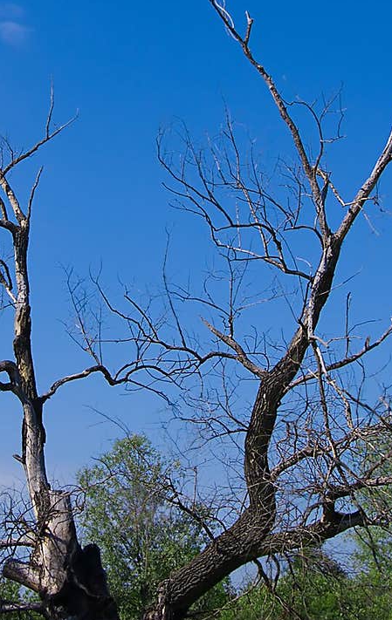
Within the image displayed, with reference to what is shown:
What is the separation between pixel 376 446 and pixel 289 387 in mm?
2137

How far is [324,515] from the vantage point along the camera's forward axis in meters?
11.8

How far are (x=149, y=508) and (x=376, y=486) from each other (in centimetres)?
545

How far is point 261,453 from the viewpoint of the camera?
12.4m

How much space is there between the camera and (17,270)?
14.1 metres

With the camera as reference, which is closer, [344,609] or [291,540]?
[291,540]

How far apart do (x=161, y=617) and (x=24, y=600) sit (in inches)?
83.7

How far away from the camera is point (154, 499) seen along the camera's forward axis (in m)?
13.3

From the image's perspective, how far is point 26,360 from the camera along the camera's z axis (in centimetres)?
1360

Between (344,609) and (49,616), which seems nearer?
(49,616)

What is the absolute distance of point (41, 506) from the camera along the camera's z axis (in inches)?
508

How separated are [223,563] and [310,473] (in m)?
2.16

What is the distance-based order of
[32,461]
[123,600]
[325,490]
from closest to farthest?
1. [325,490]
2. [32,461]
3. [123,600]

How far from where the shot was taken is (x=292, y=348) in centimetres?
1218

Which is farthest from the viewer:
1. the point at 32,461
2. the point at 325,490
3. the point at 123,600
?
the point at 123,600

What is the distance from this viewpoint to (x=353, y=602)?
16294mm

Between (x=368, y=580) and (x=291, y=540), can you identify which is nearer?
(x=291, y=540)

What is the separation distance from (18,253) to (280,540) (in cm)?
573

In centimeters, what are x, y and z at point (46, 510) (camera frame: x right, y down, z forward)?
(-203, 271, 1278)

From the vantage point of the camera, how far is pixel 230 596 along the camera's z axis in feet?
48.9

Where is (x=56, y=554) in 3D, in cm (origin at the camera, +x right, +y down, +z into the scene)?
(-185, 320, 1250)

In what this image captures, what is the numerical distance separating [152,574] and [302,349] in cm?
603

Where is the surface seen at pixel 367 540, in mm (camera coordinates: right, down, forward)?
(2108, 2833, 12043)
